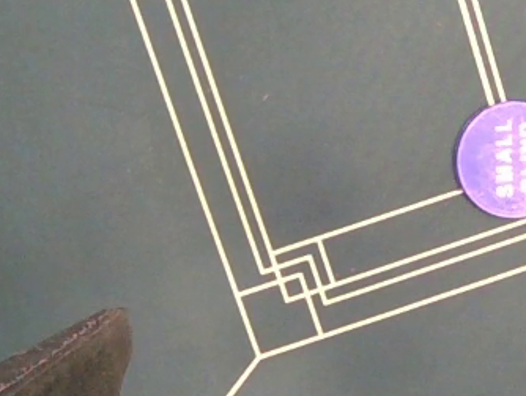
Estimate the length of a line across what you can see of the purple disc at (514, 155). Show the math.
Real size: about 4.7 cm
Edges: (514, 101), (514, 216)
Size in the image = 216 - 101 = 115 px
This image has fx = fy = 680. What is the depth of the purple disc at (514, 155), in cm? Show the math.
Distance from the camera = focal length * real size / size in the image = 680 * 4.7 / 115 = 27.8 cm
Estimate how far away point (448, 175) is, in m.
0.278
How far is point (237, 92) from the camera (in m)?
0.268
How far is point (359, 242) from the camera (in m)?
0.279
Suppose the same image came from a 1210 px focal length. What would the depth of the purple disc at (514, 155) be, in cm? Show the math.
Distance from the camera = focal length * real size / size in the image = 1210 * 4.7 / 115 = 49.5 cm
